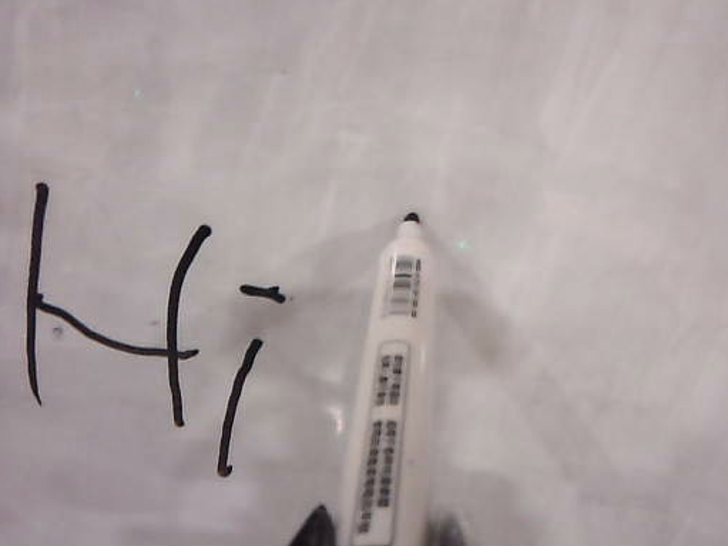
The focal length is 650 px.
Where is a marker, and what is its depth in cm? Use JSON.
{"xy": [382, 518], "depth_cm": 9.4}
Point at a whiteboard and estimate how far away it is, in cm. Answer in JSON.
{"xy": [630, 136], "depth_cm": 17.0}
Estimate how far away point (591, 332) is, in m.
0.193
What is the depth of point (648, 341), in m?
0.193
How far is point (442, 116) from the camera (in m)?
0.172
